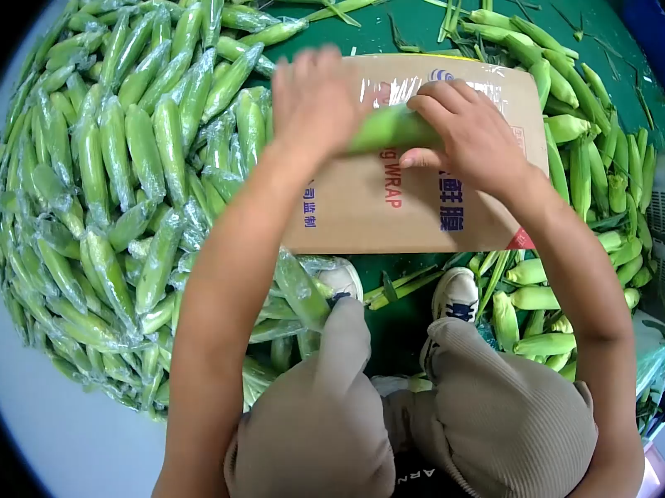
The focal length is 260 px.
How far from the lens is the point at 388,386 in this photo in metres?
0.536

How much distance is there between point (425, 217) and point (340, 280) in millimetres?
249

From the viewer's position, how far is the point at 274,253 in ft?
0.844

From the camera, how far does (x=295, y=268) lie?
1.222 ft

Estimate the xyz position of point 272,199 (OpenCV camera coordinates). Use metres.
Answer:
(-0.056, -0.045, 0.229)

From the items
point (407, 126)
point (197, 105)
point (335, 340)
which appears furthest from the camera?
point (197, 105)

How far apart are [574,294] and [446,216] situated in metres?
0.202

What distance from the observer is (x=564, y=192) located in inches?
13.87

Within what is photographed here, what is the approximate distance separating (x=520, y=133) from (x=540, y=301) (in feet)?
1.413

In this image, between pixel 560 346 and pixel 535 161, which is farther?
pixel 560 346

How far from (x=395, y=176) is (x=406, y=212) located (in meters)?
0.053

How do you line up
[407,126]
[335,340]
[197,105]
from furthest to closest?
1. [197,105]
2. [335,340]
3. [407,126]

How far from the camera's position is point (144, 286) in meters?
0.364

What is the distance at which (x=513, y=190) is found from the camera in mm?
202

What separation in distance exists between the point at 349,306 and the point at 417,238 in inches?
7.14

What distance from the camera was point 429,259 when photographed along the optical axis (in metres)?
0.544

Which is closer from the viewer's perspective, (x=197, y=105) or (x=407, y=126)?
(x=407, y=126)

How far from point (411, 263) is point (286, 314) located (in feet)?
0.965

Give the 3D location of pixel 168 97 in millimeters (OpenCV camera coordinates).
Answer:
(-320, -285, 349)

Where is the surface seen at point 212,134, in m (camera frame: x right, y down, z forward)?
(-0.249, -0.231, 0.441)

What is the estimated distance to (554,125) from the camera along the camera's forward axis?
0.326 m

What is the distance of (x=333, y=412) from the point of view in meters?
0.200
